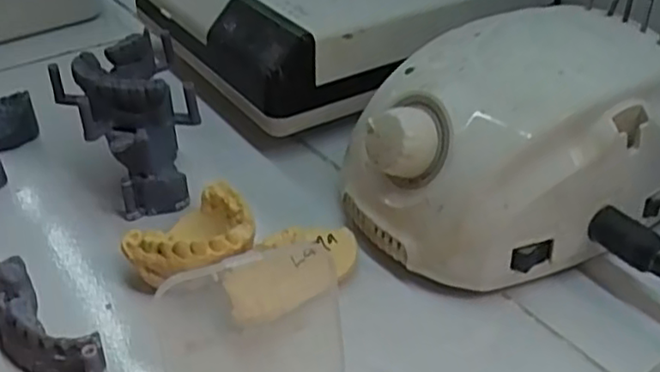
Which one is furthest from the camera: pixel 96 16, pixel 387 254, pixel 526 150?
pixel 96 16

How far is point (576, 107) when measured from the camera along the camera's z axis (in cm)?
26.4

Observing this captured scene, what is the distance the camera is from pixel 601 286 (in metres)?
0.299

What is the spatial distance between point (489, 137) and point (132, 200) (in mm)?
167

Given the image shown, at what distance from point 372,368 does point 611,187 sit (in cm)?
12.1

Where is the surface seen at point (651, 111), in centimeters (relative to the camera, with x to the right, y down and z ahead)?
(12.9, -3.0, 27.6)

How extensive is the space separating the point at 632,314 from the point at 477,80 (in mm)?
123

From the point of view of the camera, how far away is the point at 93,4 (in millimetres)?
502

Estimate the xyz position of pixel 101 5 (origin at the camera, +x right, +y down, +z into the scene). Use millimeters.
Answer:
(-175, -138, 504)

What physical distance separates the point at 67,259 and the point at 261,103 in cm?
11.9

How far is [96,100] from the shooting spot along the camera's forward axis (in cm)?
29.9

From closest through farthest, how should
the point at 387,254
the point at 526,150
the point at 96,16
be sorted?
the point at 526,150
the point at 387,254
the point at 96,16

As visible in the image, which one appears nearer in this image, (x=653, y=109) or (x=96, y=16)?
(x=653, y=109)

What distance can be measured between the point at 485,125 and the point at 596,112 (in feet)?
0.142

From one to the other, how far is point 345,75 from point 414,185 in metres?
0.095

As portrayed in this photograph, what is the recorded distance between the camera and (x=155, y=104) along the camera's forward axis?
302 mm

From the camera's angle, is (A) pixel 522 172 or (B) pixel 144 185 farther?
(B) pixel 144 185

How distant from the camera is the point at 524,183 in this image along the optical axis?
259 millimetres

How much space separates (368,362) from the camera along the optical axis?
0.920 ft

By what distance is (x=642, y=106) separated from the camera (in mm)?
273

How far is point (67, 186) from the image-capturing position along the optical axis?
344mm

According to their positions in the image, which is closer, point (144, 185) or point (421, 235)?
point (421, 235)

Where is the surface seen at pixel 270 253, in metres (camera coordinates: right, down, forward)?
(-0.025, 0.028, 0.279)
